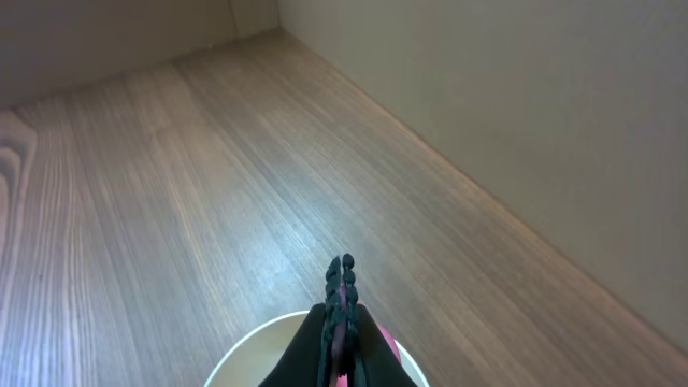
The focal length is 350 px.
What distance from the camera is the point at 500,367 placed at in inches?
13.24

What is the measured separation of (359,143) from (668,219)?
0.376 m

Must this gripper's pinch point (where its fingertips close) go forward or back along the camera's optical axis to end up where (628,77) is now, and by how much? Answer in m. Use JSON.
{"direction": "forward", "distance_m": 0.182}

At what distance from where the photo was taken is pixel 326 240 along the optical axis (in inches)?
17.40

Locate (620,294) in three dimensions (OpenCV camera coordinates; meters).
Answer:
(0.299, 0.108, 0.368)

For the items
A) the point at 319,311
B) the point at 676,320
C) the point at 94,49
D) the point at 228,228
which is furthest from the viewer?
the point at 94,49

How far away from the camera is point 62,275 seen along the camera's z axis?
0.425 metres

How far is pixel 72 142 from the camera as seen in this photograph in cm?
59.5

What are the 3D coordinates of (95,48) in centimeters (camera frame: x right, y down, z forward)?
(-48.8, -28.6, 68.6)

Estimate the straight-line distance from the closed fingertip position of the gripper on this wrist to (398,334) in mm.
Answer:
295

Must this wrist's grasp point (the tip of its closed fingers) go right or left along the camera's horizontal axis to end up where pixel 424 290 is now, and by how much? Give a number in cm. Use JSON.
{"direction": "right", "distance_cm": 9.4}

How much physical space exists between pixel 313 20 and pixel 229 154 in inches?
13.40

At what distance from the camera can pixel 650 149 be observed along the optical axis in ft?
0.939

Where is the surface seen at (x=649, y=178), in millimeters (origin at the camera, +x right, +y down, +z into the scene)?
(266, -12, 297)

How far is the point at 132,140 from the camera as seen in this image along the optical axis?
59.1 cm

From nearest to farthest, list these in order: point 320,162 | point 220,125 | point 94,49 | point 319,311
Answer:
1. point 319,311
2. point 320,162
3. point 220,125
4. point 94,49

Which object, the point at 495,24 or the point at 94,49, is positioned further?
the point at 94,49

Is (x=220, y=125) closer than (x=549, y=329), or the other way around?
(x=549, y=329)

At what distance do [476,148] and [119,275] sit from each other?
0.479m

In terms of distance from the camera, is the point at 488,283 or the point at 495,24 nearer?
the point at 495,24

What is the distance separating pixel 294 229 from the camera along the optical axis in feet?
1.490

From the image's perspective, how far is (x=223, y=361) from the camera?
0.253 meters

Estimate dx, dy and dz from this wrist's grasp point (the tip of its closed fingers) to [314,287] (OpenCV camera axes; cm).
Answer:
(-3.0, 7.4, 30.6)

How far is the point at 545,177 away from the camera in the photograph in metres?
0.388

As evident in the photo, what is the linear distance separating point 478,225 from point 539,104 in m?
0.162

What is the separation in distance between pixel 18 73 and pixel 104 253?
47.3cm

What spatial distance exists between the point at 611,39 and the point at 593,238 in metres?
0.201
